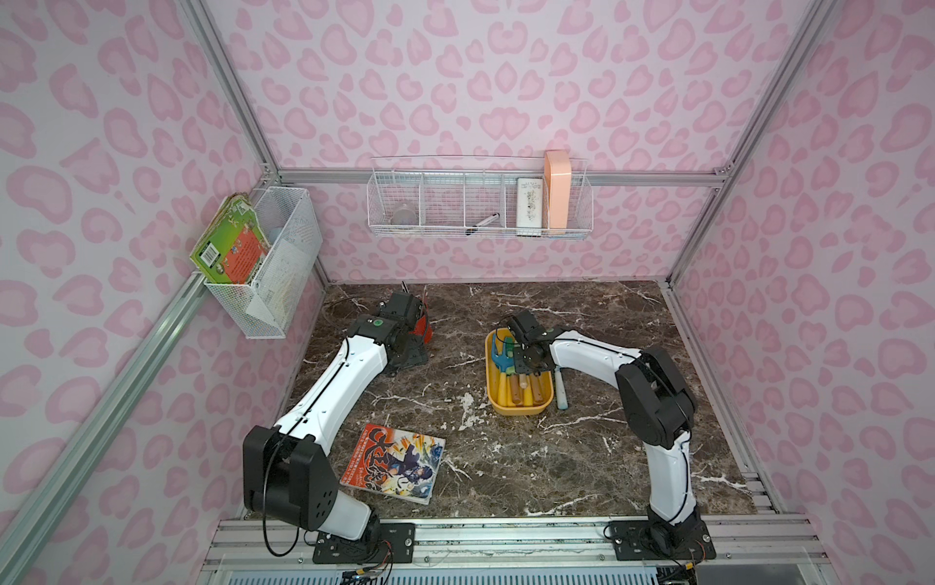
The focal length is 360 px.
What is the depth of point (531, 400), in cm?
93.3
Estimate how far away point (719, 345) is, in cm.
106.3
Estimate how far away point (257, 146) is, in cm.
88.0
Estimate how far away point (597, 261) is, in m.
1.22
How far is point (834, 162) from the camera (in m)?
0.71
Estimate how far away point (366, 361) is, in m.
0.54
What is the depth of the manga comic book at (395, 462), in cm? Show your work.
Edge pixels: (352, 452), (438, 472)
Actual size ≈ 21.0 cm
Size in pixels = √((438 − 352)² + (472 − 452)²) = 88 px
Depth = focal length × actual size / size in pixels = 360 × 21.0 / 88 = 85.9 cm
